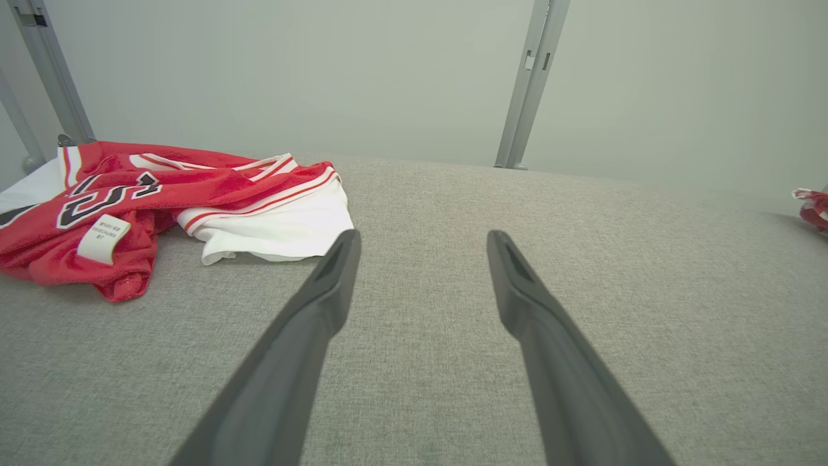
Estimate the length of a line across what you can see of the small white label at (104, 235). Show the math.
Physical size ≈ 2.9 cm
Edge pixels: (93, 259), (113, 217)
Size in pixels = sqrt((113 - 93)^2 + (259 - 217)^2) = 47 px
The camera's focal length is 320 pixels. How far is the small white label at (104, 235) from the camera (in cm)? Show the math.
Depth = focal length * physical size / size in pixels = 320 * 2.9 / 47 = 19.7 cm
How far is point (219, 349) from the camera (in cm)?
18.2
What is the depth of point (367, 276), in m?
0.237
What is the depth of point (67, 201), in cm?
20.8
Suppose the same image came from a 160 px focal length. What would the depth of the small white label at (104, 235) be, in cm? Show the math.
Depth = focal length * physical size / size in pixels = 160 * 2.9 / 47 = 9.9 cm
